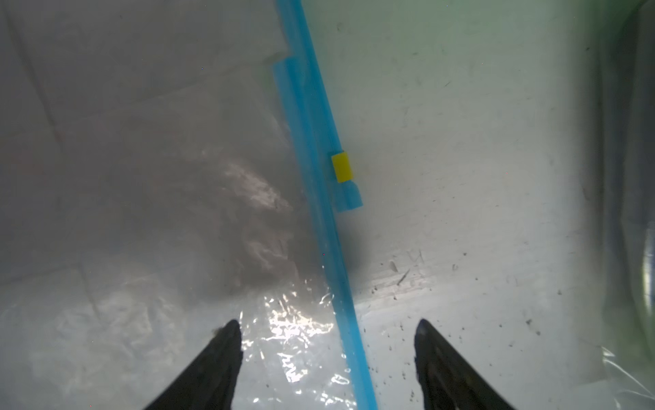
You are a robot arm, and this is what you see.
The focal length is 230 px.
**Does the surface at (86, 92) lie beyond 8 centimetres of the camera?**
Yes.

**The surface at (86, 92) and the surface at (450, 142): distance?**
19.0 centimetres.

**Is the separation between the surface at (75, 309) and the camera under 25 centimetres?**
Yes.

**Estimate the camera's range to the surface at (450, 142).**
12.8 centimetres.

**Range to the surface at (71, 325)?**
12.4 centimetres.

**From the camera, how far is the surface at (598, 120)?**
13.2 centimetres.

